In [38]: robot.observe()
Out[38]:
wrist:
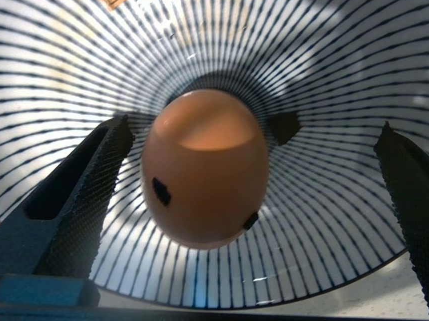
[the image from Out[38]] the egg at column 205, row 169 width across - 4.1 cm.
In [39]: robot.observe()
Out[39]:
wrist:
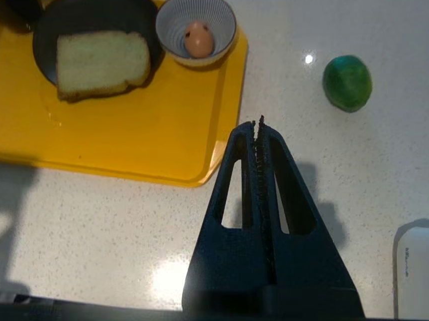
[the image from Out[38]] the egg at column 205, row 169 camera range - 9.6 cm.
